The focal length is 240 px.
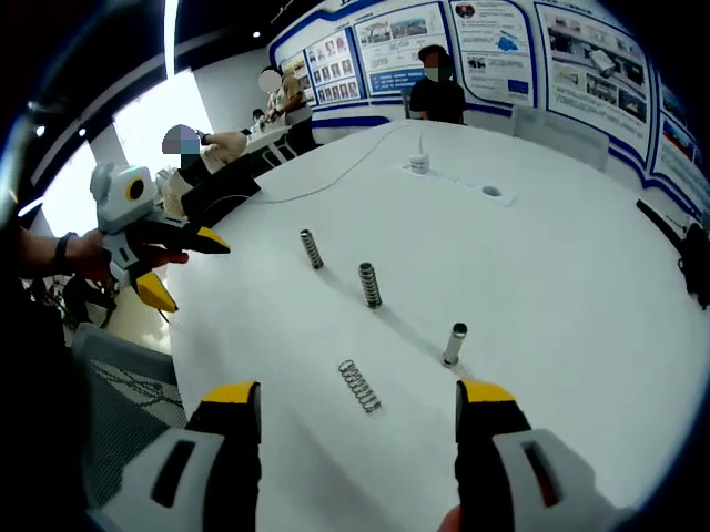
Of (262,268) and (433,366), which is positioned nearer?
(433,366)

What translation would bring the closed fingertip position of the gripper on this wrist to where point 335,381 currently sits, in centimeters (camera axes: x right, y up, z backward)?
(-2.6, -3.7, -7.4)

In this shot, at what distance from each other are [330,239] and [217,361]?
0.236 meters

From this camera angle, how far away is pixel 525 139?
0.627 m

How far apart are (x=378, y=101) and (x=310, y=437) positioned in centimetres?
300.4

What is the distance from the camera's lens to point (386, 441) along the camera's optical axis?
0.153 meters

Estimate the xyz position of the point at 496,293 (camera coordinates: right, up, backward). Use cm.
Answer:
(15.3, -2.0, -22.9)

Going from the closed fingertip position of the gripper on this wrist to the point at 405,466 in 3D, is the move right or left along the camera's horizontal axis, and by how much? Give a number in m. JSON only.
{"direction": "right", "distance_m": 0.032}

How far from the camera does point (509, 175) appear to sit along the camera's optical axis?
1.356ft

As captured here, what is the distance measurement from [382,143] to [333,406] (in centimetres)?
75.3

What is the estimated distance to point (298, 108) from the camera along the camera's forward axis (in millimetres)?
1880

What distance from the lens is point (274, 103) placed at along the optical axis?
1771mm

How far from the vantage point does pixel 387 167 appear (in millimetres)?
519

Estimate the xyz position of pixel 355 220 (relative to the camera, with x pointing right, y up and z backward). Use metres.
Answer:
(-0.006, 0.091, -0.378)

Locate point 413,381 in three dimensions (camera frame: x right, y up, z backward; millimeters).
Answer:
(47, -94, -186)

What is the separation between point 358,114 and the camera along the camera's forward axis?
254.1 cm

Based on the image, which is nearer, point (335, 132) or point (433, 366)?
point (433, 366)

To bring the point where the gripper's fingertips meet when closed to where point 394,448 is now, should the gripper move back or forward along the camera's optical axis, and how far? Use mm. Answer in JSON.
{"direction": "forward", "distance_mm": 22}

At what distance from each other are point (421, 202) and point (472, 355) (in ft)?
0.910

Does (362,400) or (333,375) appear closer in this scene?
(362,400)

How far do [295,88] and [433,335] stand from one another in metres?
2.456

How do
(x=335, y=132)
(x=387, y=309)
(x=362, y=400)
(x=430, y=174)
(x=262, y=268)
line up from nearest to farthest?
(x=362, y=400) < (x=387, y=309) < (x=262, y=268) < (x=430, y=174) < (x=335, y=132)

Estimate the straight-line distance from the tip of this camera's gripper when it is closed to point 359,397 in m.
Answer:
0.073

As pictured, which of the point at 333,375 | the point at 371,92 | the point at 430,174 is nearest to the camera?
the point at 333,375

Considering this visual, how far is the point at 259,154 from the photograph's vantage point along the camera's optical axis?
190.3cm

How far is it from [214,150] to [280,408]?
127.8 centimetres

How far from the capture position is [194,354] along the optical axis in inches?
9.63
